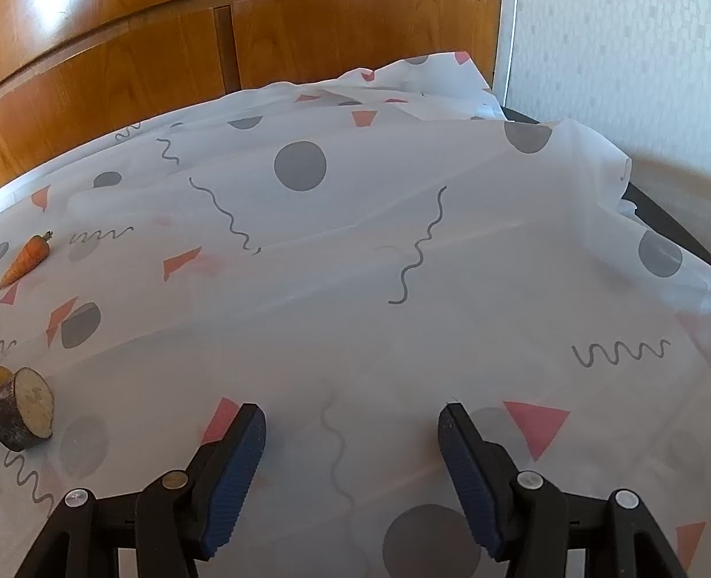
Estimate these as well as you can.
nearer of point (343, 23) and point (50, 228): point (50, 228)
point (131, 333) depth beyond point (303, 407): 2.5 centimetres
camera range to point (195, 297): 16.2 centimetres
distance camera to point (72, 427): 11.0 centimetres
